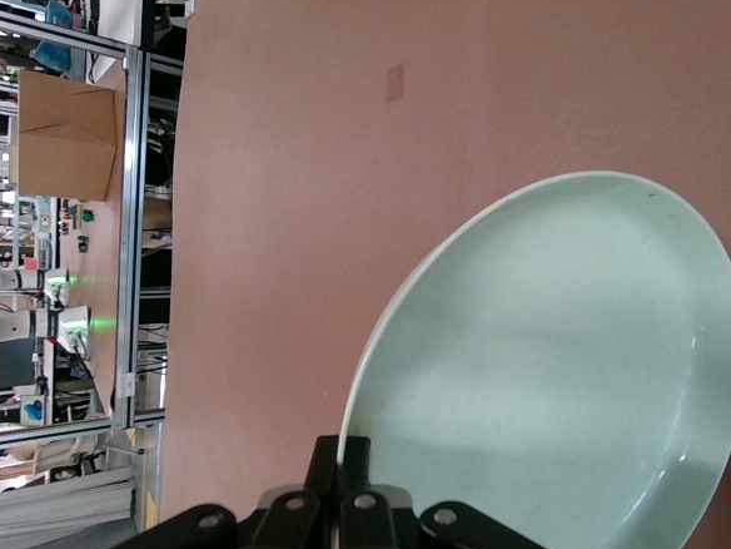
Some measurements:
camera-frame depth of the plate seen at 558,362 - 17.7 cm
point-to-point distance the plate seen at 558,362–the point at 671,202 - 6.8 cm
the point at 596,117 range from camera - 26.3 cm
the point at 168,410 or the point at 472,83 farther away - The point at 168,410
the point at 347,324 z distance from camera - 46.2 cm
